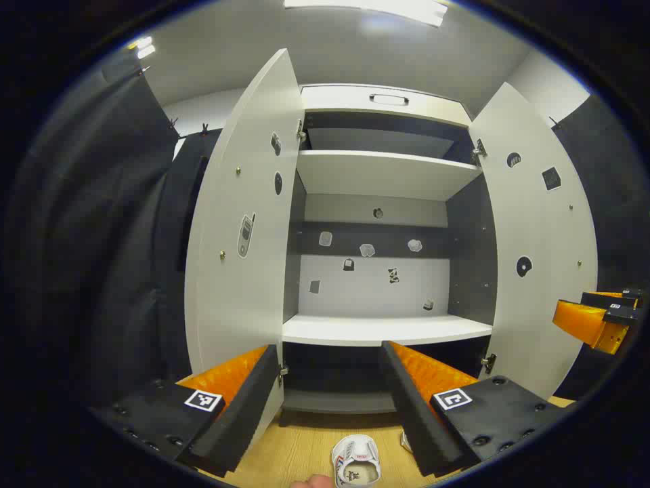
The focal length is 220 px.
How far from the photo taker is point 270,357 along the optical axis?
13.0 cm

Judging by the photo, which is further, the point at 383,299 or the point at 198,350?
the point at 383,299

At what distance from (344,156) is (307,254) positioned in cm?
34.0

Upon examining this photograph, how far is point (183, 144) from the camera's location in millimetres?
901

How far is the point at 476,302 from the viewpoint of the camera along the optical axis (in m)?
0.429

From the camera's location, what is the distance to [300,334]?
0.386m

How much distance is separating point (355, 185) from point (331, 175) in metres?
0.085

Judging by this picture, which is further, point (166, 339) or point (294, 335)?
point (166, 339)

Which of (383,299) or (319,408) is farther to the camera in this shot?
(383,299)

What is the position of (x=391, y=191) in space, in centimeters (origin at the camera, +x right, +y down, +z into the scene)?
(20.2, -18.4, 62.6)

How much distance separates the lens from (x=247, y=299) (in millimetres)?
239

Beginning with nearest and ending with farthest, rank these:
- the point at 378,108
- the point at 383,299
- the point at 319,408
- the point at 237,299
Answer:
the point at 237,299 < the point at 319,408 < the point at 378,108 < the point at 383,299

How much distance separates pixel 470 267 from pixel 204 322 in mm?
591

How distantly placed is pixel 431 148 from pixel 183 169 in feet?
3.626

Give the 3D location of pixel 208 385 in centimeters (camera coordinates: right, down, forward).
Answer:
(-6.2, 8.4, 7.8)

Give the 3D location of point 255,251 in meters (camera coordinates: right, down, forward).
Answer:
(-0.088, 0.011, 0.264)

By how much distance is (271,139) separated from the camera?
0.932 ft

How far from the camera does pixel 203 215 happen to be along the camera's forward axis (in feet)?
0.505

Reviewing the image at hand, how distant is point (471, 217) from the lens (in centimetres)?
48.4

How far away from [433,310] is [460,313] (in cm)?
12.3

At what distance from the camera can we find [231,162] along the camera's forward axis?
7.28 inches

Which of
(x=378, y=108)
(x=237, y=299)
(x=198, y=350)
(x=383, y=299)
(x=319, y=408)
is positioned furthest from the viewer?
(x=383, y=299)

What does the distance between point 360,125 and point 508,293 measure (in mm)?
601
